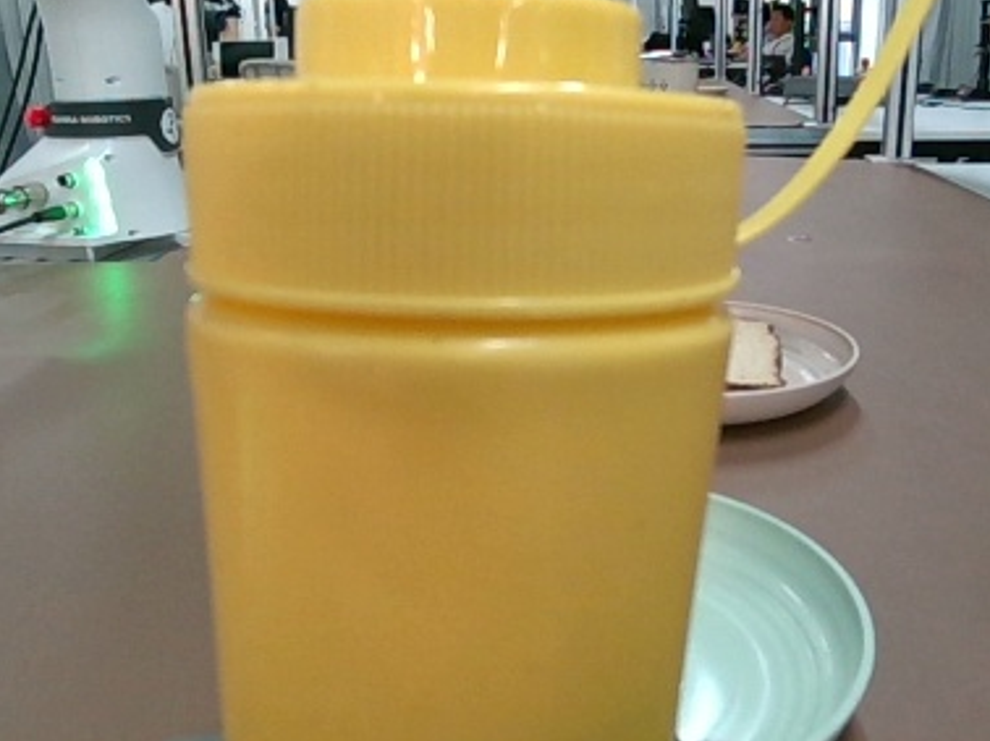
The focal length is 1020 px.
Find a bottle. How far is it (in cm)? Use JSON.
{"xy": [464, 404], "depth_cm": 7.8}
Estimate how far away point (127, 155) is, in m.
1.026
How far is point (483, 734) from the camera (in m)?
0.088
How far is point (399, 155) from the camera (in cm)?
7.4
